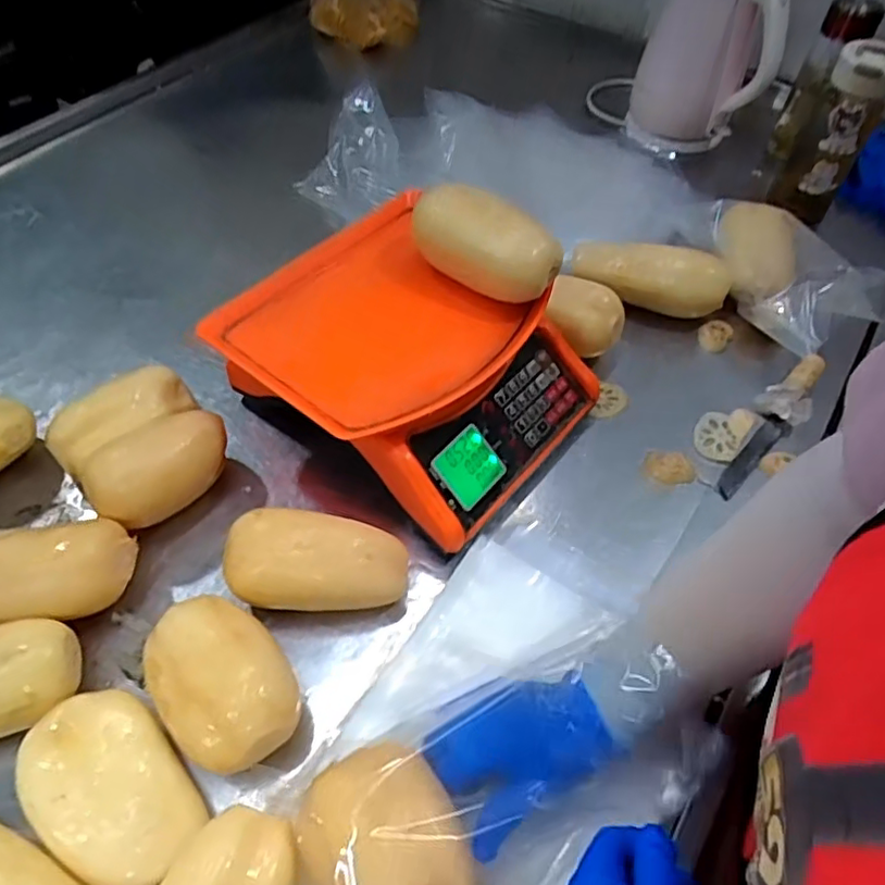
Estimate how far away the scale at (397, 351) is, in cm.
63.0
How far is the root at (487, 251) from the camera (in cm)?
59.3
